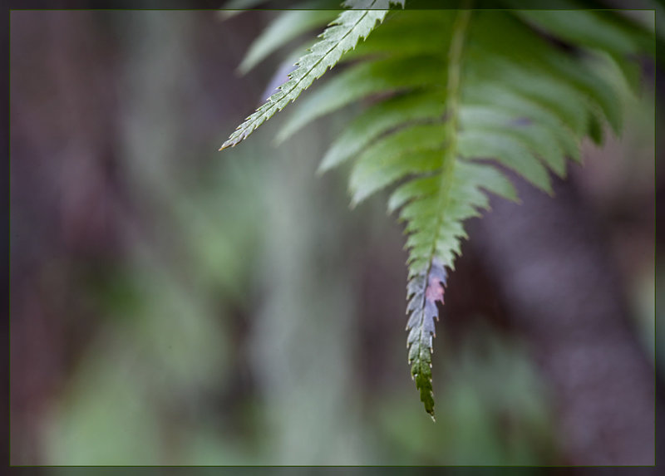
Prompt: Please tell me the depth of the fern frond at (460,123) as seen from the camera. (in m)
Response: That's 0.220 m.

